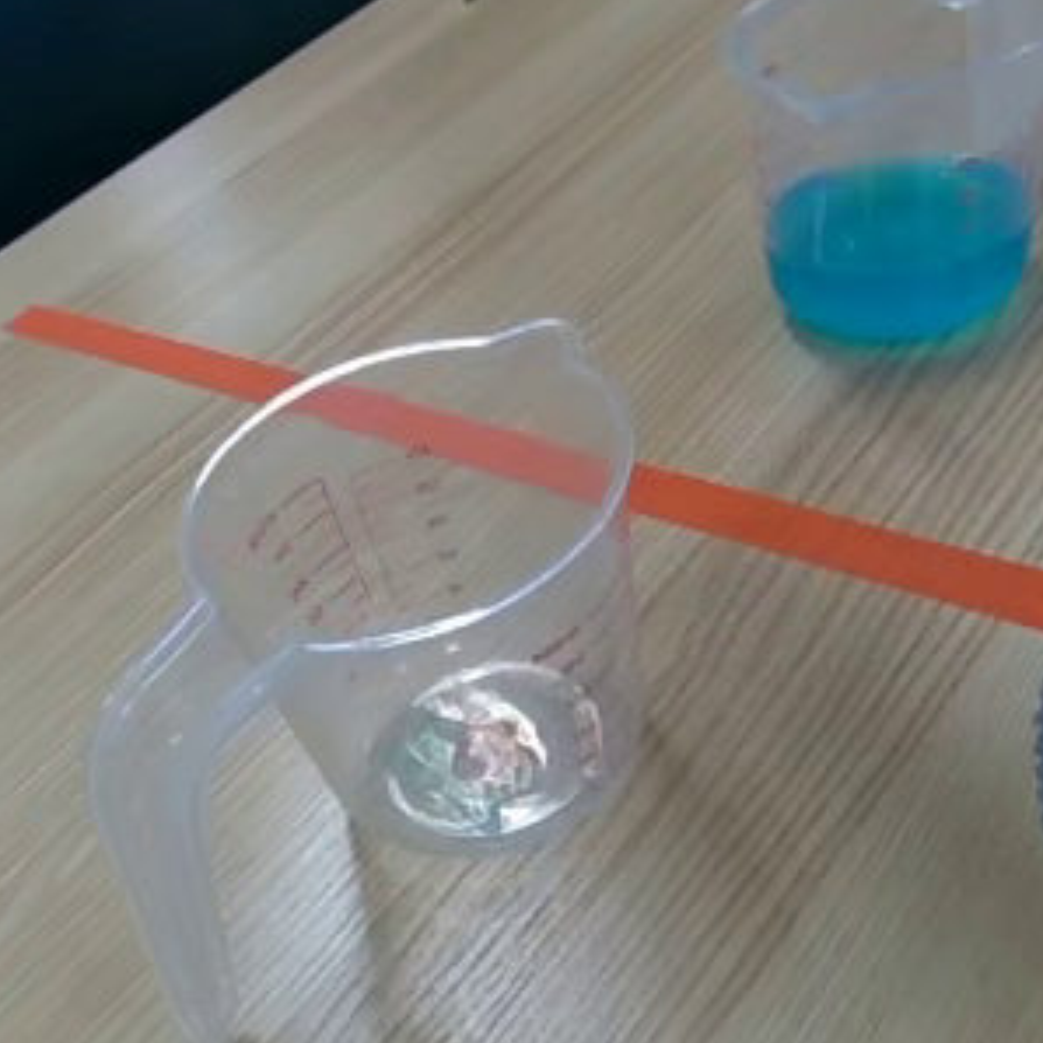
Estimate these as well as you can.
Width-wise, the blue liquid @ x=887, y=250 comes in at 7.2 cm.
Between the strip @ x=1002, y=589 and the blue liquid @ x=887, y=250, the one closer to the camera is the strip.
